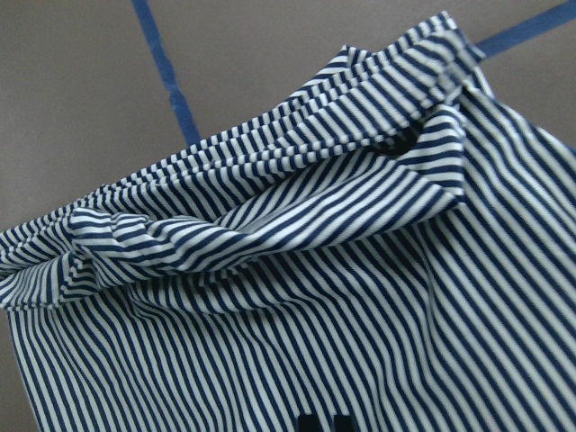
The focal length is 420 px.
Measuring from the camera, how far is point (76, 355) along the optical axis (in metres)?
0.252

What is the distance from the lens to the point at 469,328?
0.636 ft

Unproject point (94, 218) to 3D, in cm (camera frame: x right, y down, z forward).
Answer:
(-10.7, 0.2, 23.0)

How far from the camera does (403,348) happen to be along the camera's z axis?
0.206 metres

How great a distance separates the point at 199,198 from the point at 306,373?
10.9cm

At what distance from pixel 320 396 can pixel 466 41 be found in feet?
0.624

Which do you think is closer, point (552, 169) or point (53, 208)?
point (552, 169)

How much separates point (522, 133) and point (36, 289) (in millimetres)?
286

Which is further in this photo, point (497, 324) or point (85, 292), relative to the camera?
point (85, 292)

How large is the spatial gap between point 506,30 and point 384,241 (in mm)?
125

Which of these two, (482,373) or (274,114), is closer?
(482,373)

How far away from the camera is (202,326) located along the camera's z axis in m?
0.232

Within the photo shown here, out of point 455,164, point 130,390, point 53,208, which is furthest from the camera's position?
point 53,208

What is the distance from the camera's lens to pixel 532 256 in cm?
19.2

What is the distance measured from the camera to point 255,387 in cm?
22.2

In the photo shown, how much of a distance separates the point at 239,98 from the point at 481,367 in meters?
0.189

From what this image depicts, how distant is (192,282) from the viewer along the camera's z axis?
222 mm

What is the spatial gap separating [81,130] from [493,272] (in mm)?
256

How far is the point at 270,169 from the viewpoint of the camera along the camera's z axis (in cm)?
21.5

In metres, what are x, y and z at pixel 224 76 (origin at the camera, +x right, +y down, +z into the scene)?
(-0.038, -0.082, 0.248)

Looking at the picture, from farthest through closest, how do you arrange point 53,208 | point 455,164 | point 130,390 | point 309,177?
point 53,208, point 130,390, point 309,177, point 455,164

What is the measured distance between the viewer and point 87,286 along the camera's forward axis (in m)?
0.245

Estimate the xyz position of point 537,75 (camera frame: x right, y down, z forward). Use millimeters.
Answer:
(124, -70, 207)
